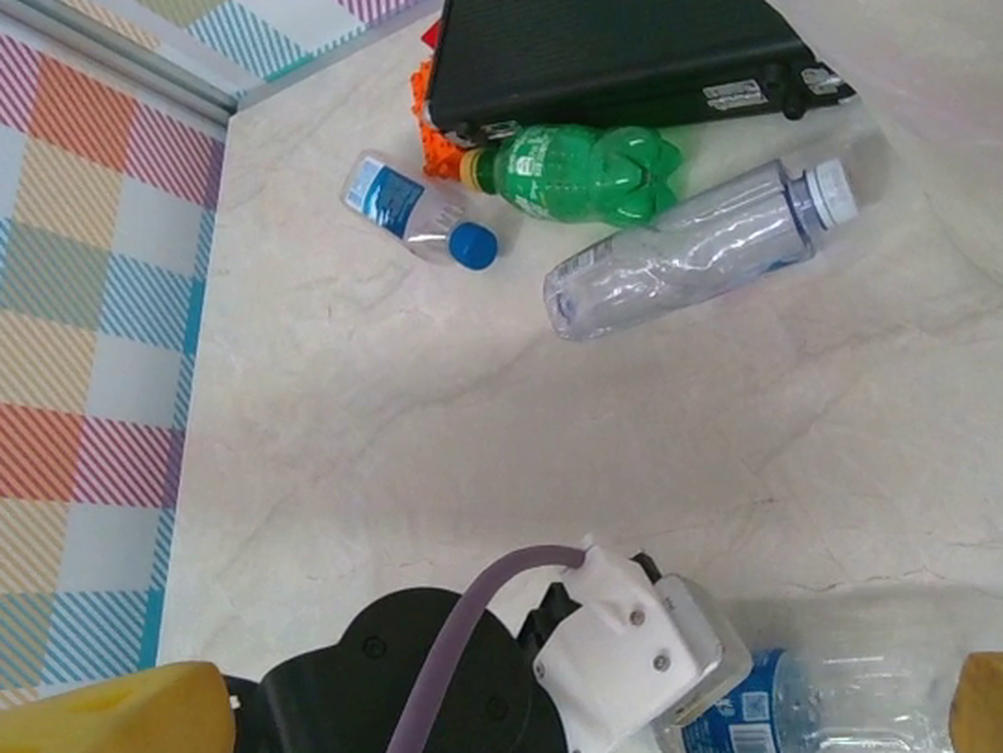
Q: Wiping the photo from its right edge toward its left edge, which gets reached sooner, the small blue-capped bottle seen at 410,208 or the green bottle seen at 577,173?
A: The green bottle.
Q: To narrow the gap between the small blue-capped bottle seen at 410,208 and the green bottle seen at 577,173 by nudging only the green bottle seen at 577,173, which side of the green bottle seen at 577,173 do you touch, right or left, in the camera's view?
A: Right.
